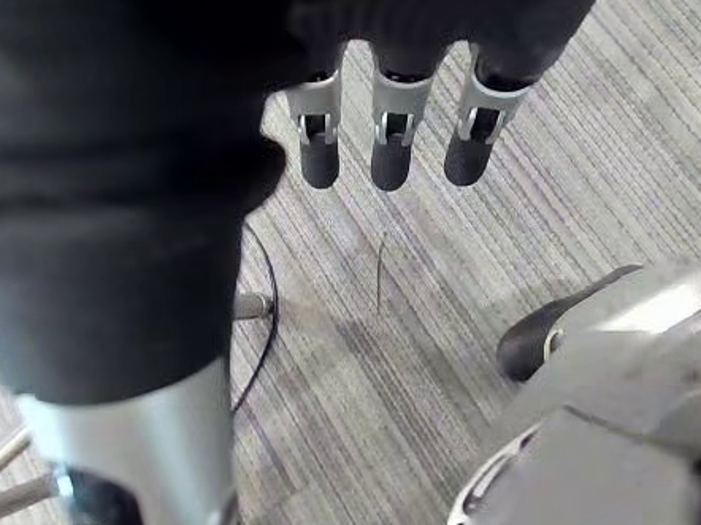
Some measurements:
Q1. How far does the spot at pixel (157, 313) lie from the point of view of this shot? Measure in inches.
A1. 2.5 inches

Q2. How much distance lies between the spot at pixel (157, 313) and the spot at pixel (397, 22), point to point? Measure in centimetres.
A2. 5.8 centimetres

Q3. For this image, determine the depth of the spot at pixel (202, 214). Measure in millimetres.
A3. 60 millimetres

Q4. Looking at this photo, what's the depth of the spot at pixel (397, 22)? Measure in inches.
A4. 3.1 inches

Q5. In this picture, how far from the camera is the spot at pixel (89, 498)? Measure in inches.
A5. 2.9 inches

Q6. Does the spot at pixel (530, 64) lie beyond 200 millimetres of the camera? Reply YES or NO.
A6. NO

